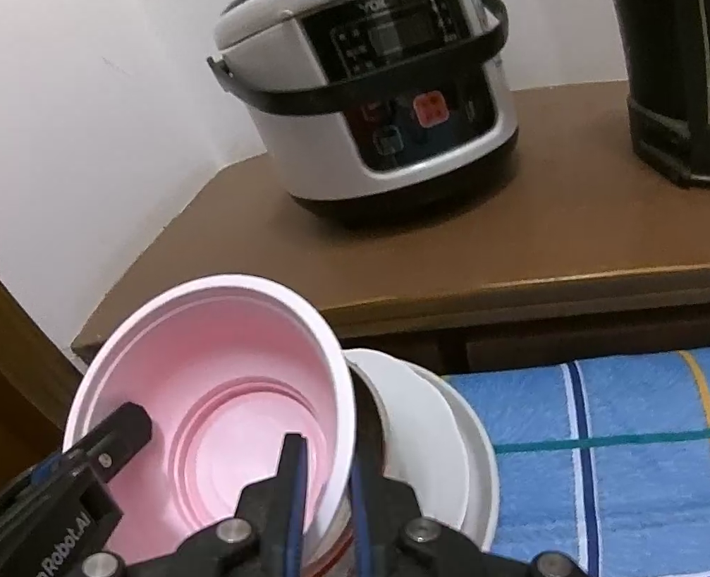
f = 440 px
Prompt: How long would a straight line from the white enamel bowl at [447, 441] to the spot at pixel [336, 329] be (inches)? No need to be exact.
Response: I get 5 inches.

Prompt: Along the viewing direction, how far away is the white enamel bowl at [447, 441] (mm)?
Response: That's 182 millimeters.

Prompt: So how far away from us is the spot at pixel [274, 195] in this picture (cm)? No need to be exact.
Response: Around 48 centimeters.

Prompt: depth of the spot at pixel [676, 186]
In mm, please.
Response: 253 millimeters from the camera.

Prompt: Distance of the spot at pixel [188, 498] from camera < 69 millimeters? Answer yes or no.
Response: no

